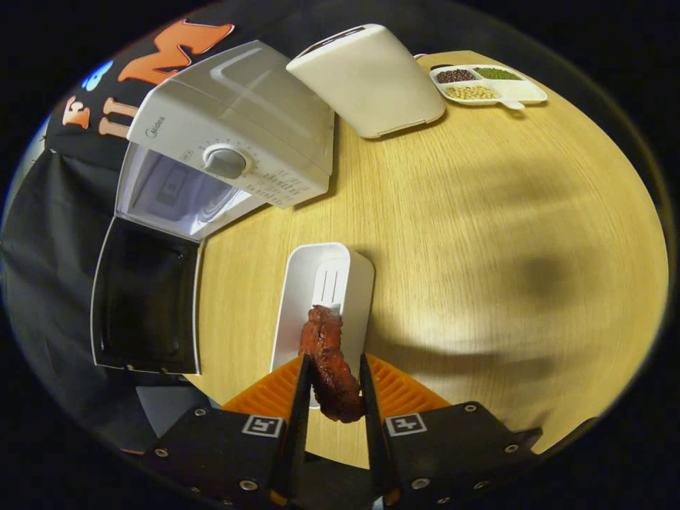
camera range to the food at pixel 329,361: 12.2 cm.
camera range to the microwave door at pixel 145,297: 33.1 cm.
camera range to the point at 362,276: 19.1 cm.
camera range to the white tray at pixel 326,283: 22.9 cm.
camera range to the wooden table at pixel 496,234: 16.0 cm.
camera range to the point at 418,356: 16.8 cm.
